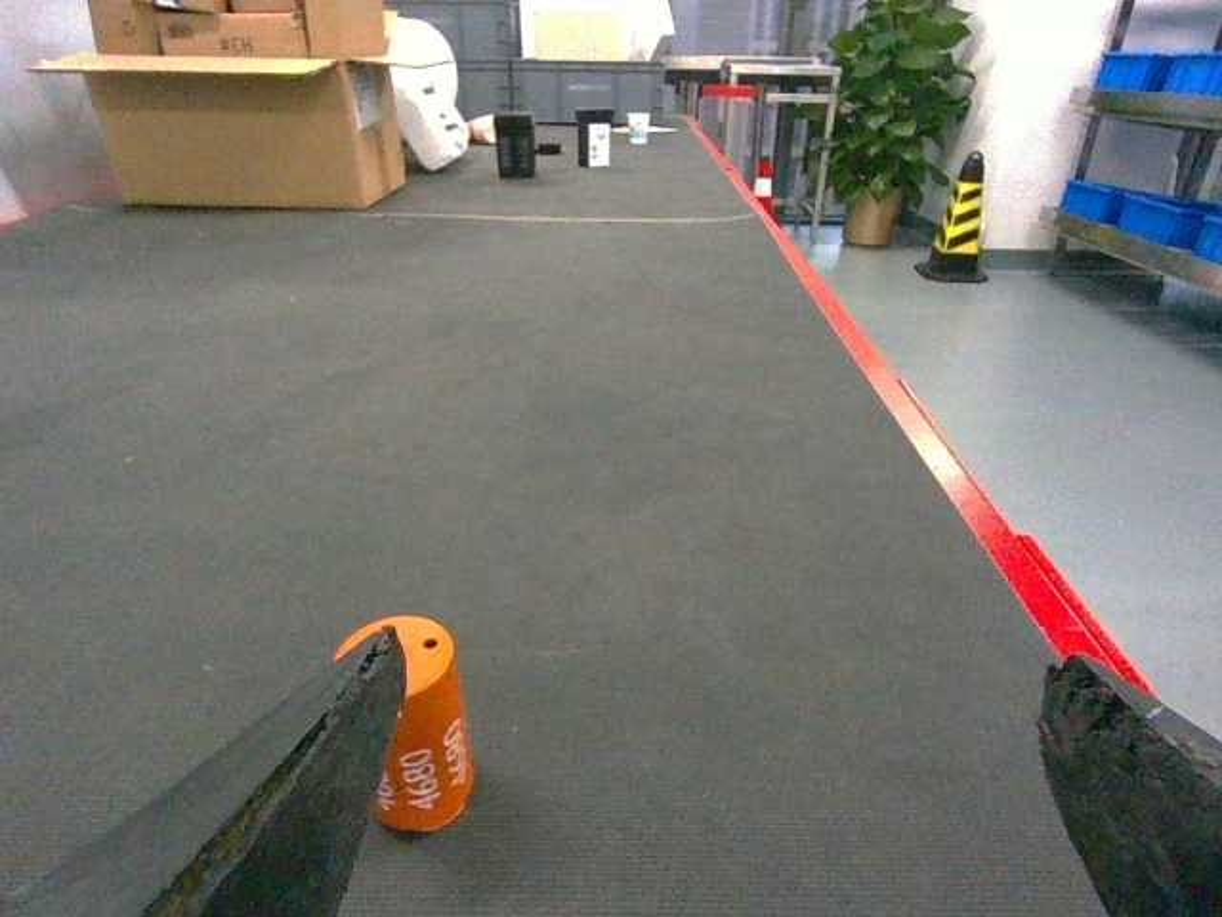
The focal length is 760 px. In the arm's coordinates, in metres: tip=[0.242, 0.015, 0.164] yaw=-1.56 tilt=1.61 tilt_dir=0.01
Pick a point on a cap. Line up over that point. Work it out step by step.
Cap: at (424, 726)
Spot straight below the gripper: below the image
Offset right in the image ≈ -0.086 m
Offset up in the image ≈ 0.125 m
Image right, in the arm's axes = (cos(yaw), sin(yaw)) = (cos(-1.56), sin(-1.56)) = (0.011, -1.000)
Image up, in the arm's axes = (-sin(yaw), cos(yaw)) = (1.000, 0.011)
Move = offset right * image right + offset up * image up = -0.086 * (0.011, -1.000) + 0.125 * (1.000, 0.011) = (0.124, 0.087) m
Goal = tip + move = (0.242, 0.015) + (0.124, 0.087) = (0.366, 0.102) m
Length of the move = sqrt(0.124^2 + 0.087^2) = 0.151 m
Already lined up (within 0.02 m)? 0.151 >= 0.02, so no
